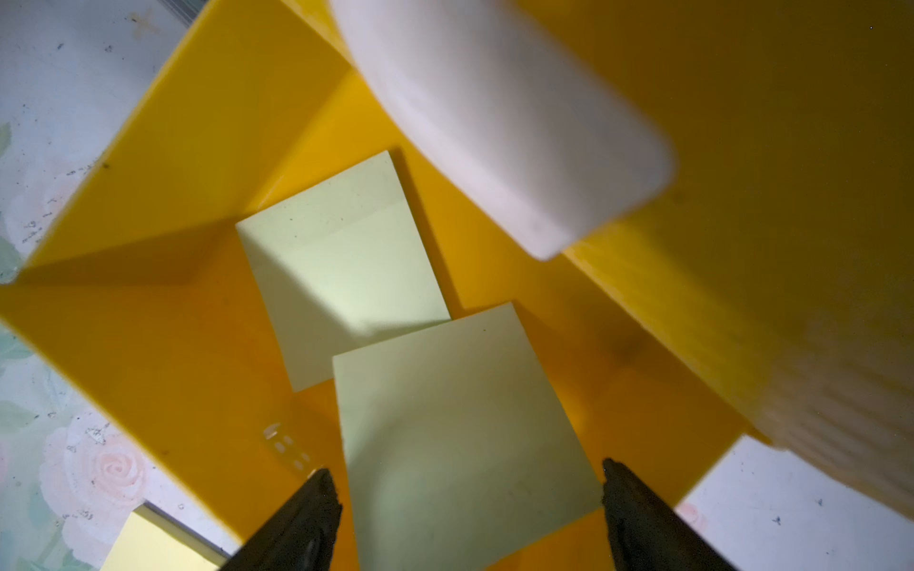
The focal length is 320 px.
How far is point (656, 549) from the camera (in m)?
0.072
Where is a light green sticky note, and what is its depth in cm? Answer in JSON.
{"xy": [344, 276], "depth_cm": 15.8}
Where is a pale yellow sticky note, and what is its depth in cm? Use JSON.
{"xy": [153, 546], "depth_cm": 22.8}
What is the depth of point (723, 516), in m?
0.225
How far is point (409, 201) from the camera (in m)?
0.154
